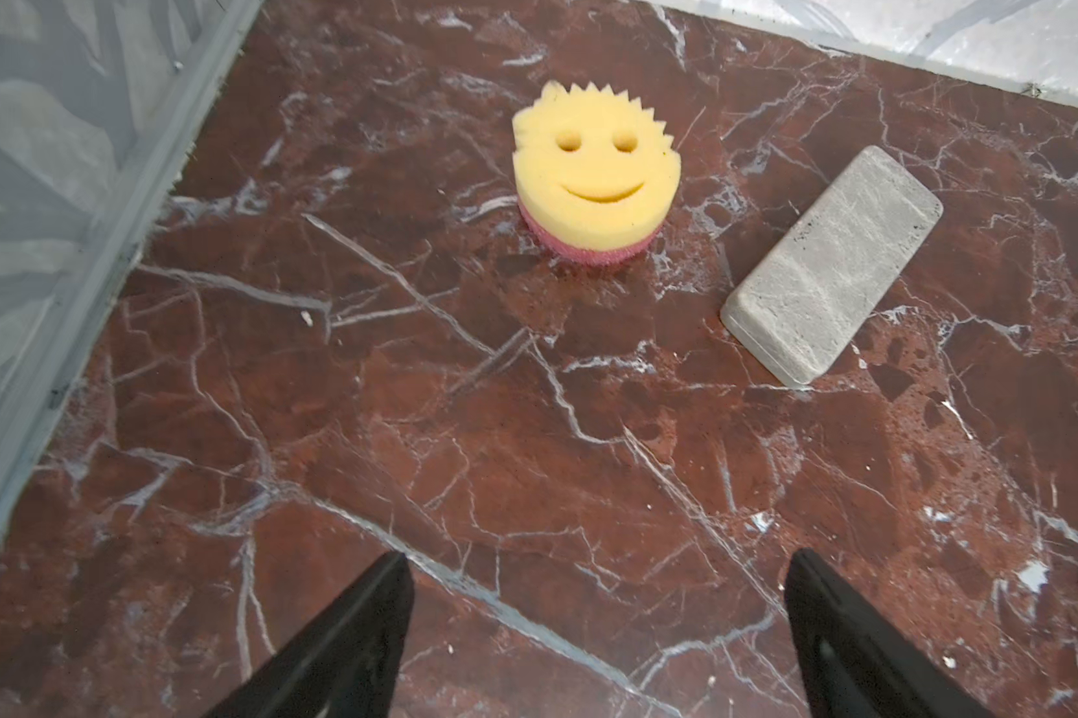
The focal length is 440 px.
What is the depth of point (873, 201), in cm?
28.3
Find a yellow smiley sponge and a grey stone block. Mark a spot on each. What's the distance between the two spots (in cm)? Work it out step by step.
Yellow smiley sponge: pixel (596, 176), depth ≈ 25.5 cm
Grey stone block: pixel (831, 263), depth ≈ 26.5 cm
Difference across the image ≈ 15.0 cm
Depth difference = 26.5 - 25.5 = 1.0 cm
Straight-line distance = √(difference across the image² + depth difference²) = √(15.0² + 1.0²) = 15.0 cm
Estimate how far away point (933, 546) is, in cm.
25.9
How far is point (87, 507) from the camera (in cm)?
20.9
